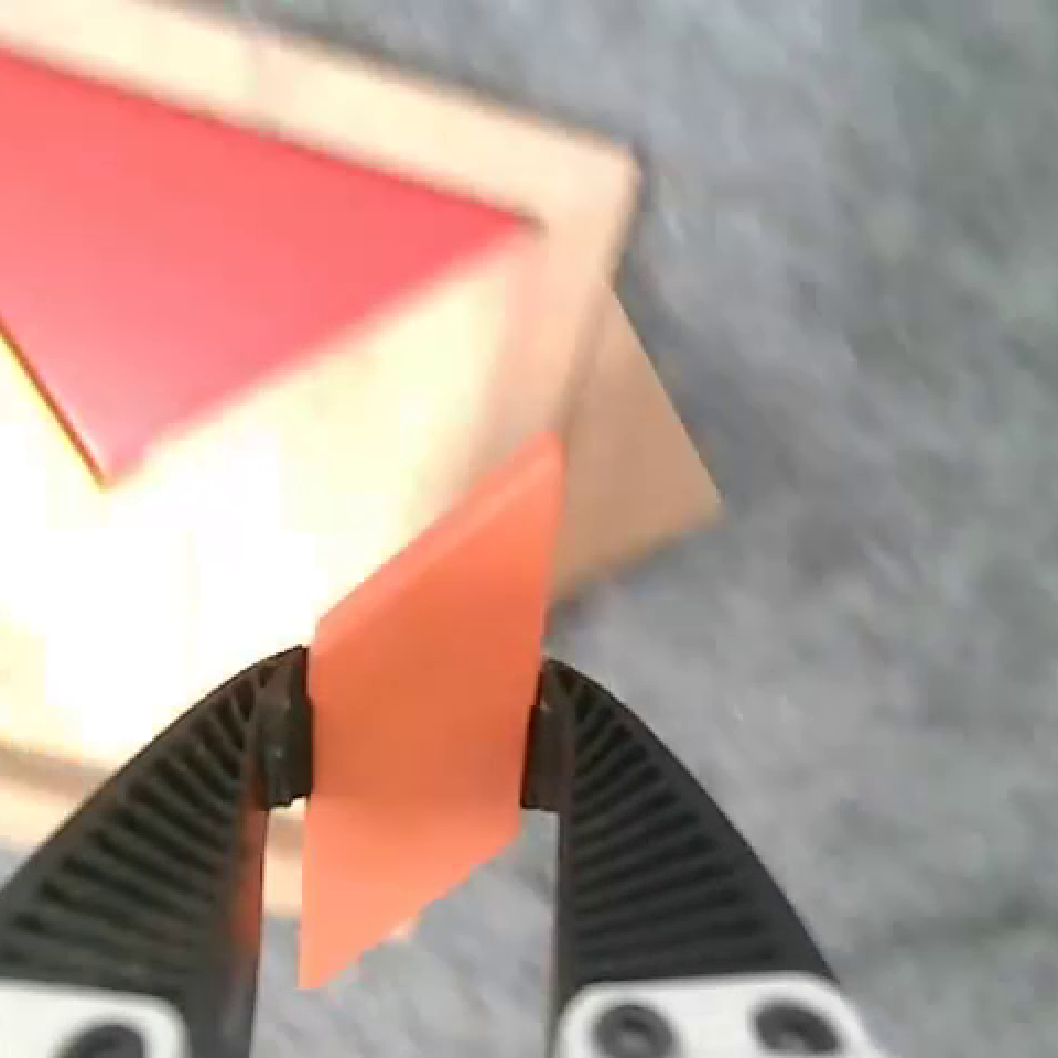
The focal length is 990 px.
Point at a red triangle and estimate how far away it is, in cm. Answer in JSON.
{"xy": [146, 252], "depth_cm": 13.5}
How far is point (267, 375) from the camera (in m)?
0.141
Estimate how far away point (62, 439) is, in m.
0.145
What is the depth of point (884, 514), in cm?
15.3
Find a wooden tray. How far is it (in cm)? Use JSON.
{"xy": [580, 243], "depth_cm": 13.4}
